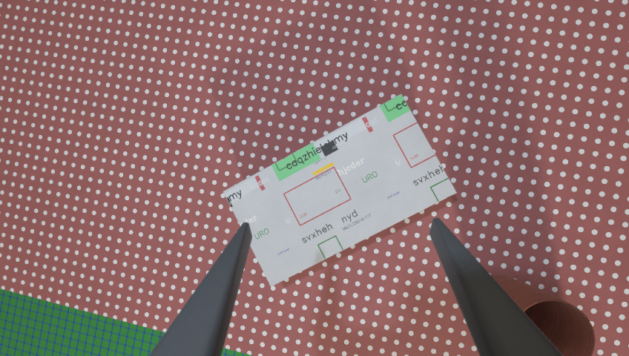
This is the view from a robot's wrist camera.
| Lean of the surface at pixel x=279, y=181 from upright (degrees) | 90 |
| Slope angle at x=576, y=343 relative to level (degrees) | 88 |
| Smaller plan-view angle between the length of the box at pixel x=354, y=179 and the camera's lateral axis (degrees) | 28 |
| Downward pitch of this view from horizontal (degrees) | 84 |
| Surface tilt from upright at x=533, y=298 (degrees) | 1 |
